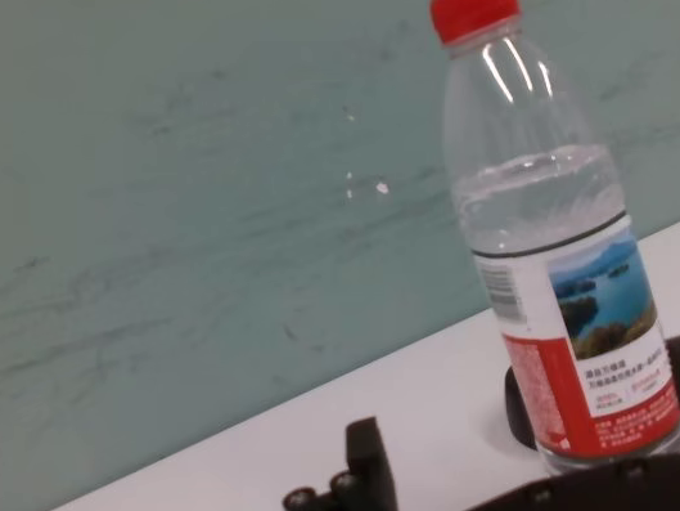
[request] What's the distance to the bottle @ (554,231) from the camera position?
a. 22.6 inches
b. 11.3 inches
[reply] b. 11.3 inches
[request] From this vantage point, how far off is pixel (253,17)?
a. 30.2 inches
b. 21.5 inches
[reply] b. 21.5 inches
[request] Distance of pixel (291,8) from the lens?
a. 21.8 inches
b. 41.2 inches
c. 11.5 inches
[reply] a. 21.8 inches
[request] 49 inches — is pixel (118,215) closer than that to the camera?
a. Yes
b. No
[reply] a. Yes
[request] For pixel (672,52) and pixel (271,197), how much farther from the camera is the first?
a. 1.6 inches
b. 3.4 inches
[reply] b. 3.4 inches
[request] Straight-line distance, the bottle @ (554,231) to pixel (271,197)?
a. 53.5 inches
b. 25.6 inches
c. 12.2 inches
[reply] c. 12.2 inches
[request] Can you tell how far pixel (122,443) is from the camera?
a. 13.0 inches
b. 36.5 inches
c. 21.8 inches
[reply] c. 21.8 inches
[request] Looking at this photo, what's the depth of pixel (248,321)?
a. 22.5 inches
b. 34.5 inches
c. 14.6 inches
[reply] a. 22.5 inches
